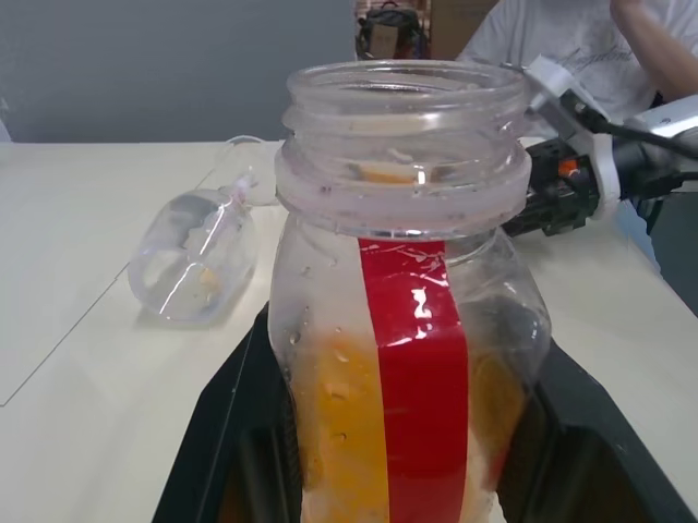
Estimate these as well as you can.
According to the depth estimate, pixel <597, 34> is 95.7 cm from the camera.
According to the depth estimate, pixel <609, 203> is 26.5 cm from the camera.
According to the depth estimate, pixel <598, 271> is 30.5 cm from the camera.
